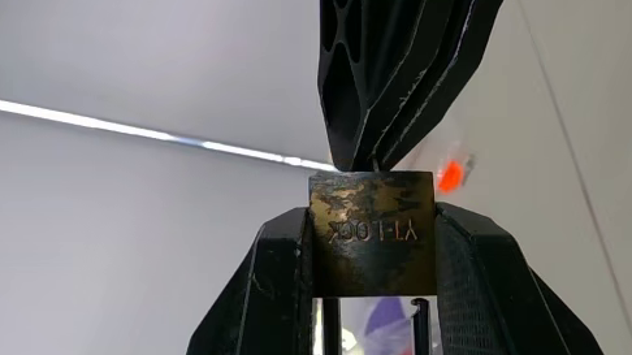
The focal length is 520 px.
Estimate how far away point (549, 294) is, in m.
0.07
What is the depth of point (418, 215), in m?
0.10
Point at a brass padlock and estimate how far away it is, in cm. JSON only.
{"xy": [372, 219], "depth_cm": 9.6}
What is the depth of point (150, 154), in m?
0.93
